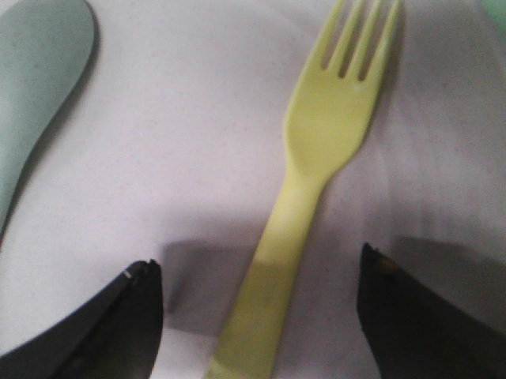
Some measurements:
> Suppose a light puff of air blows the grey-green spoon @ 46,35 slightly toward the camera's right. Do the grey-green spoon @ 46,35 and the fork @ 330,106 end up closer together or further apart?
closer together
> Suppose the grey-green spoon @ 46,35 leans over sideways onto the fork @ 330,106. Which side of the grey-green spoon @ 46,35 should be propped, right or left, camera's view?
right
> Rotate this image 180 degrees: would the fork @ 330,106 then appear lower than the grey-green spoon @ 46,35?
no
